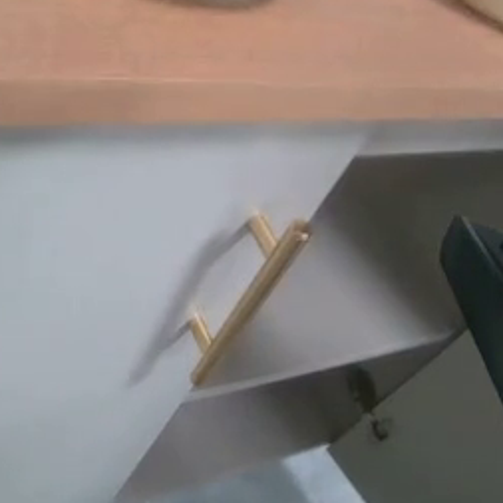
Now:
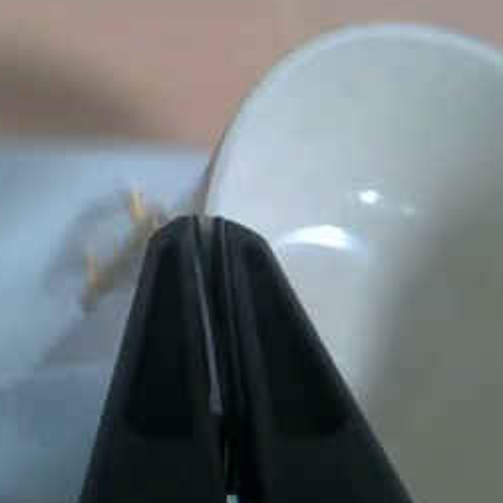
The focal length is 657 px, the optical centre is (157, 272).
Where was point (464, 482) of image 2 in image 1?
out of view
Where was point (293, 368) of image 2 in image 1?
on the gripper
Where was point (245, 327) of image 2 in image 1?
on the gripper
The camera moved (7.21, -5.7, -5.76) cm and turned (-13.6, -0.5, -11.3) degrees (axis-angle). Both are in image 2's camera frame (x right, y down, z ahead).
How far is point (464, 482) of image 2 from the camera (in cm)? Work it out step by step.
Same point in image 1: out of view, so can't triangulate
Depth ≈ 17.2 cm
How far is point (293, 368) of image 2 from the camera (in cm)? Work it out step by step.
Same point in image 1: it moves with the camera, so can't triangulate
Depth ≈ 8.5 cm
